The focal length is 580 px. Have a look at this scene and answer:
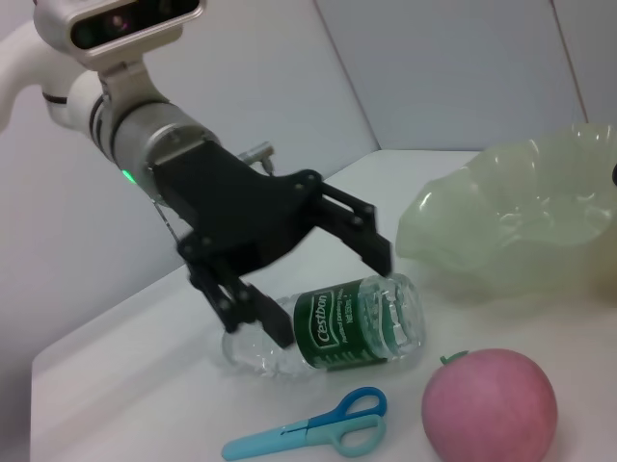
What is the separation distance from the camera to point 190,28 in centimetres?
82.5

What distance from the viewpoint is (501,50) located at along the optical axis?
0.63 meters

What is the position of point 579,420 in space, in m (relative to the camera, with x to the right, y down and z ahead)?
(0.140, 0.099, 0.312)

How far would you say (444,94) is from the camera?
0.75 metres

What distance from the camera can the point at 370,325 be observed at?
403 millimetres

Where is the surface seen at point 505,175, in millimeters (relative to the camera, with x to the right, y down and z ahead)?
(176, -53, 542)

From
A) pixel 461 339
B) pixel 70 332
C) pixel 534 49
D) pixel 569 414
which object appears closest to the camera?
pixel 569 414

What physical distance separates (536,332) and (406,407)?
10.0 cm

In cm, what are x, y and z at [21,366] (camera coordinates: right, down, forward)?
(-39.6, 18.1, 79.6)

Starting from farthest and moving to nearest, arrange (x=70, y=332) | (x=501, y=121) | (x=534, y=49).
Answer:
(x=70, y=332), (x=501, y=121), (x=534, y=49)

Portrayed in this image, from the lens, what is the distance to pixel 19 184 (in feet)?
2.50

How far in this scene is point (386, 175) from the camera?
0.83 metres

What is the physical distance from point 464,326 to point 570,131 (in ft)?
0.70

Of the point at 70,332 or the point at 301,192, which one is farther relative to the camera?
the point at 70,332

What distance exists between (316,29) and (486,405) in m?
0.74

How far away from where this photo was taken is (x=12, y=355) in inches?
31.03

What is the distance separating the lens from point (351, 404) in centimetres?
40.1

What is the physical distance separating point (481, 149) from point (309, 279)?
29.3 cm

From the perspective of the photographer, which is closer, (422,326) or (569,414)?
(569,414)

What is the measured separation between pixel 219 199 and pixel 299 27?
63.5 centimetres

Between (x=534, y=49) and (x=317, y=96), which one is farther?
(x=317, y=96)

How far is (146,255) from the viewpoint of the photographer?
862mm

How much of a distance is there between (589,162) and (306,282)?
292mm
